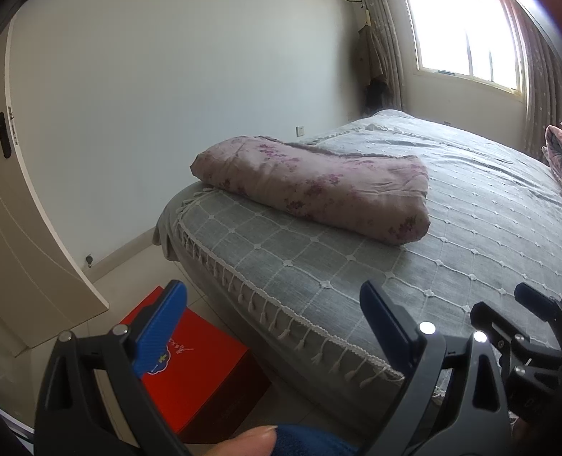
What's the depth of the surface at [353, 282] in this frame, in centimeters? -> 29.3
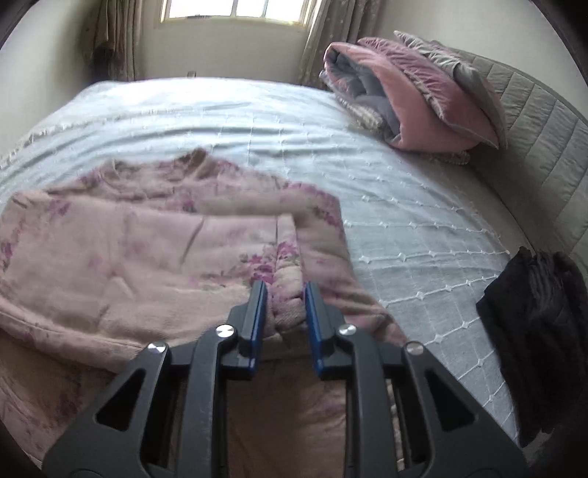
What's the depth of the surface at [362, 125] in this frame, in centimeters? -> 70.7
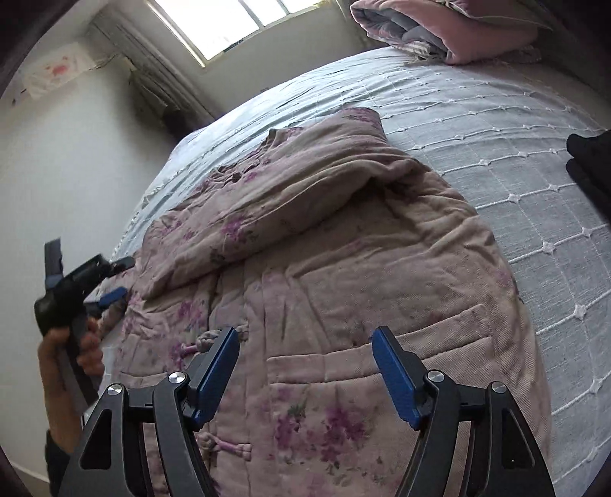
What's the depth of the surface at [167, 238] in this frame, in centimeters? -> 42.1
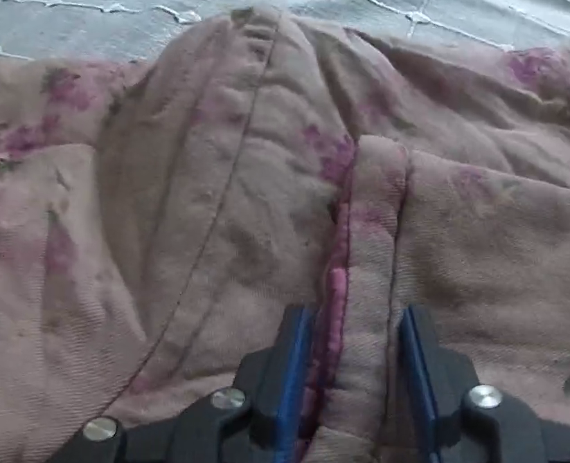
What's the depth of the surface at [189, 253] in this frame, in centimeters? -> 12.5
